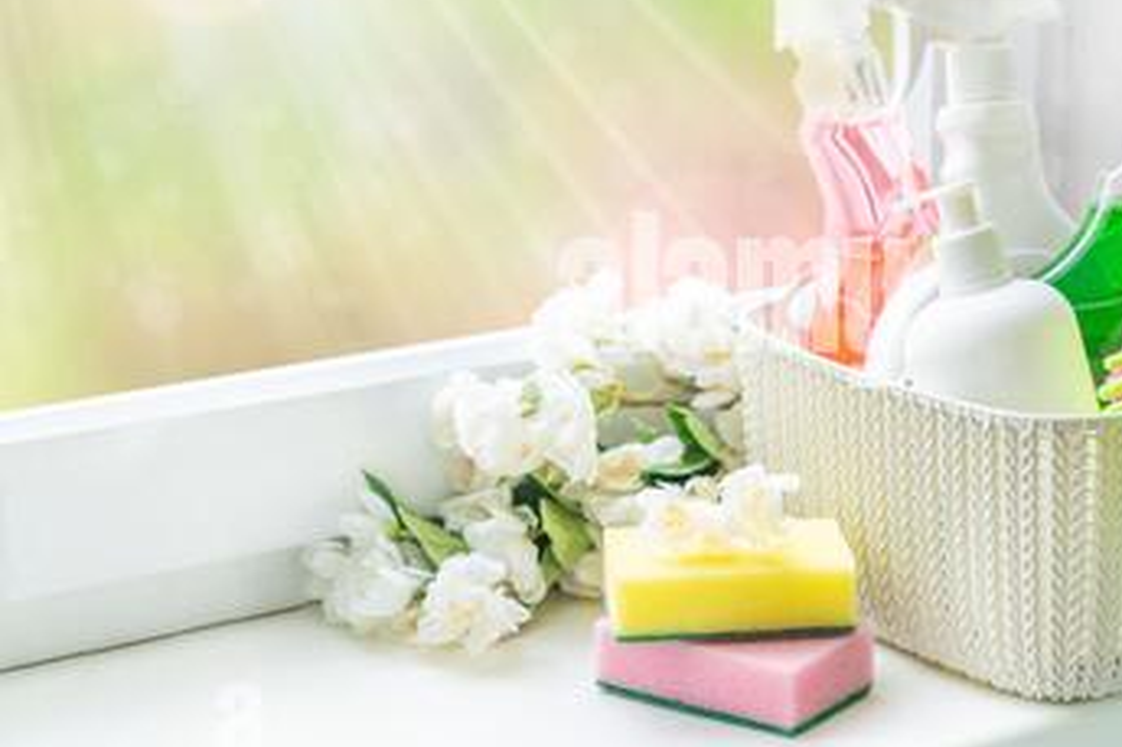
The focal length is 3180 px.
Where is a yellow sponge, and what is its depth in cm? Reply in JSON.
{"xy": [732, 585], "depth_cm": 130.1}
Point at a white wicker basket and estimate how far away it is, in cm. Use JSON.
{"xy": [983, 526], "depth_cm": 129.2}
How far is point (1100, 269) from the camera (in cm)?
137.7
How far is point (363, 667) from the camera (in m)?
1.378
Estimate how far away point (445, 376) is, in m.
1.468
